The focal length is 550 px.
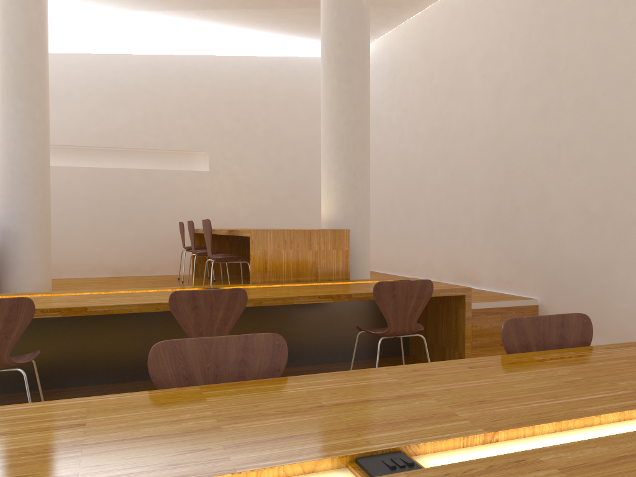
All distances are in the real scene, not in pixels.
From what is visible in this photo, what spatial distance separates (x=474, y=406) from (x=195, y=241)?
5.93 metres

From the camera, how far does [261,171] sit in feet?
25.1

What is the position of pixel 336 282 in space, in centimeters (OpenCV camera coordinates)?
(13, 32, 394)

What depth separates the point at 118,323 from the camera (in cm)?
354

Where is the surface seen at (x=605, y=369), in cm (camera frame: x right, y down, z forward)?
(80, 36, 153)

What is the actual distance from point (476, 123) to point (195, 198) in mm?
3738

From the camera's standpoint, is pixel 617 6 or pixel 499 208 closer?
pixel 617 6

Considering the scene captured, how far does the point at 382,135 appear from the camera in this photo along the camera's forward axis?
7.48m

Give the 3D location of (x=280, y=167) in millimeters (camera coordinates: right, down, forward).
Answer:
(-528, -999, 7738)

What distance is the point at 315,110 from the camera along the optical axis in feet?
25.9

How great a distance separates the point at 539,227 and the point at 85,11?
5714 mm

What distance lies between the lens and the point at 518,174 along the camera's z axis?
498cm

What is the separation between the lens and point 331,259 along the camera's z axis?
13.5 feet

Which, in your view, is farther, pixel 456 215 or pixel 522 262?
pixel 456 215

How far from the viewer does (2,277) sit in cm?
498

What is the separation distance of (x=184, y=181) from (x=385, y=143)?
272 centimetres

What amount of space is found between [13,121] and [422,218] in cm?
435

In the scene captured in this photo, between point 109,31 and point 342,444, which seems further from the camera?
point 109,31

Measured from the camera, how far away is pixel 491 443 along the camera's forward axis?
1.07 metres

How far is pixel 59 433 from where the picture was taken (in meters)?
1.06

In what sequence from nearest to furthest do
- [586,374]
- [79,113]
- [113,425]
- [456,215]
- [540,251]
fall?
1. [113,425]
2. [586,374]
3. [540,251]
4. [456,215]
5. [79,113]

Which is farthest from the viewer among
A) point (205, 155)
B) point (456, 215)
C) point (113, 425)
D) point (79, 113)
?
point (205, 155)

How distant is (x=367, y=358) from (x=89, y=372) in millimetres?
1942
